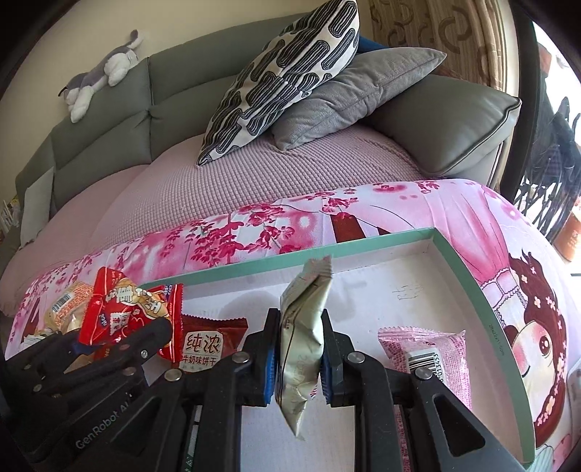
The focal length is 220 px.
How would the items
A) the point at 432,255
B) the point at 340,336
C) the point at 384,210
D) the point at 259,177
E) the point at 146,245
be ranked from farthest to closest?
the point at 259,177, the point at 146,245, the point at 384,210, the point at 432,255, the point at 340,336

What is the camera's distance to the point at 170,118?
2.053 ft

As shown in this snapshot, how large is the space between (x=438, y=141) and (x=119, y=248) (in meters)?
0.55

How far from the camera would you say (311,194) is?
0.922 ft

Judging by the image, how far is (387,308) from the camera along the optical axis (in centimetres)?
16.0

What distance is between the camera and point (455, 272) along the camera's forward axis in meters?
0.15

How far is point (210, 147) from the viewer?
367 millimetres

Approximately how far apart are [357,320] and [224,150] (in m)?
0.37

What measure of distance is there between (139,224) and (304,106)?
13.90 inches

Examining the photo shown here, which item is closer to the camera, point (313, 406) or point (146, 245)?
point (313, 406)

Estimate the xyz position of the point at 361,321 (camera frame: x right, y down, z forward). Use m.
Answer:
(0.050, 0.048, 0.157)

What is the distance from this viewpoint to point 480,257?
0.563 ft

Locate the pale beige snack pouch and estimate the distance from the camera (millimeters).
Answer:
[303,327], 82 millimeters

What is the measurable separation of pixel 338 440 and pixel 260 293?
5.12 inches

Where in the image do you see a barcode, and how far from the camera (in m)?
(424, 357), 0.098 m

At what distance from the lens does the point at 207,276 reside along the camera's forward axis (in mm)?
179

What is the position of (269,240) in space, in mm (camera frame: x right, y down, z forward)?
(-26, -16, 225)

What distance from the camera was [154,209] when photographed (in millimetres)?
326

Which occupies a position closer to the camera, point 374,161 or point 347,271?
point 347,271
